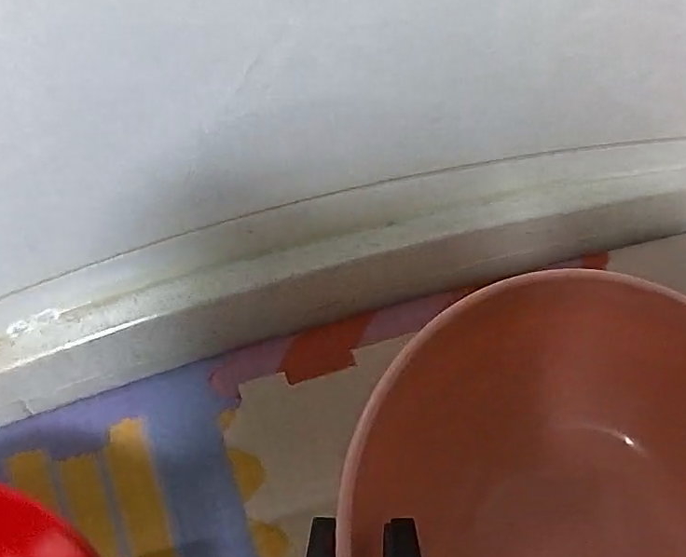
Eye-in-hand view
Q1. From this vantage point, how far off is point column 118, row 414?
Options: 19.3 cm | 36.7 cm
A1. 19.3 cm

Q2. Looking at this photo, is point column 442, row 503 farther from the camera than point column 46, row 223?
Options: Yes | No
A2. No

Q3. What's the 3D distance point column 198, row 68 to point column 597, row 141?
Options: 10.0 cm | 4.0 cm | 15.8 cm | 6.3 cm
A3. 15.8 cm

Q4. what is distance of point column 597, row 141 to the camera
Options: 11.2 cm | 78.5 cm | 21.5 cm | 41.1 cm
A4. 21.5 cm

Q5. How far into the scene is point column 198, row 68, counting from the camera?
Options: 14.0 cm | 21.2 cm
A5. 14.0 cm

Q6. In three-dimensional space, how far apart are point column 118, row 414 and point column 442, row 503?
Options: 27.1 cm | 59.1 cm | 12.4 cm | 128.9 cm
A6. 12.4 cm

